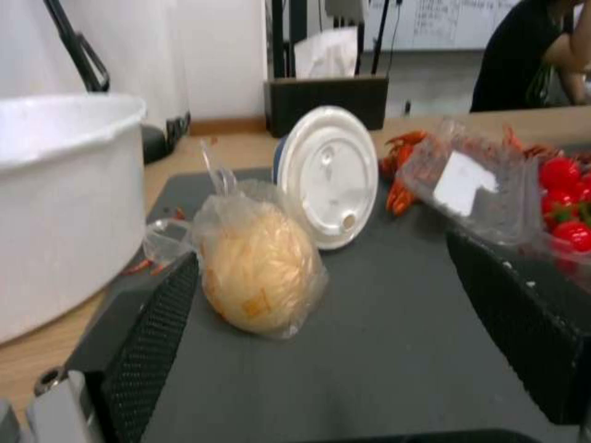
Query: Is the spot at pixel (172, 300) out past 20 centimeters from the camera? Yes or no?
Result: no
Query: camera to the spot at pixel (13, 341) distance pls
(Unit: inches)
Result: Approximately 7.9 inches.
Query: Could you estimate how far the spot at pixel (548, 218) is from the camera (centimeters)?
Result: Estimated at 26.9 centimeters.
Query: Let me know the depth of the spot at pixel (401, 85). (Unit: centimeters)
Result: That's 273.1 centimeters.
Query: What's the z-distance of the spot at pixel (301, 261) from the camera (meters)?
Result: That's 0.194 meters.
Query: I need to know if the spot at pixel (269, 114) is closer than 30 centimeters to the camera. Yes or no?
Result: no
